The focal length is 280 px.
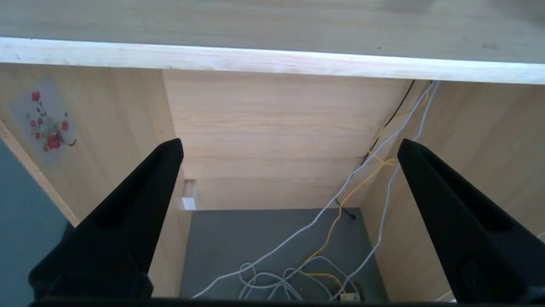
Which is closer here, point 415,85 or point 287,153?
point 415,85

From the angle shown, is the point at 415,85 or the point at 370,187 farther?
the point at 370,187

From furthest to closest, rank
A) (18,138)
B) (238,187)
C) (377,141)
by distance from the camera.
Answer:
(238,187), (377,141), (18,138)

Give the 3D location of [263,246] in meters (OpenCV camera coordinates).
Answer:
(-0.021, 0.319, 1.067)

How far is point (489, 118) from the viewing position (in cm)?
60.1

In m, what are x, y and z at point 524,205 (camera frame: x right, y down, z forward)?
(0.494, 0.084, 0.540)

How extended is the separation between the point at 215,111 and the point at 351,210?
28.44 inches

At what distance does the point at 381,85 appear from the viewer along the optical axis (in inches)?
30.46

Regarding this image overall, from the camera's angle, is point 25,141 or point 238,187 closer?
point 25,141

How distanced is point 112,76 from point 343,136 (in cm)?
66.9

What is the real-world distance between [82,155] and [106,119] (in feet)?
0.255

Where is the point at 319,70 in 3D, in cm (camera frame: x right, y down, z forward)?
(4.1, -7.3, 22.7)

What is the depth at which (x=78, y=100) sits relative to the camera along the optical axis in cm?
35.4

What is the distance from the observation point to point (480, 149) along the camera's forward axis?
0.624 meters

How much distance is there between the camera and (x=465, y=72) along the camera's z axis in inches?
9.39

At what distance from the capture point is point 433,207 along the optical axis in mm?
103

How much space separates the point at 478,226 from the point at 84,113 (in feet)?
1.383

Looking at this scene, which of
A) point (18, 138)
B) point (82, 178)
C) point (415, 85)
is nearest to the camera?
point (18, 138)

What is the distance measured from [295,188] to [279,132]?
0.941 ft

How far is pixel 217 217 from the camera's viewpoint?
1117mm

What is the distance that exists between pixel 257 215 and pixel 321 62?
0.966 m

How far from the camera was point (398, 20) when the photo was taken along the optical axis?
25.6 centimetres

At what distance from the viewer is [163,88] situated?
69.3cm
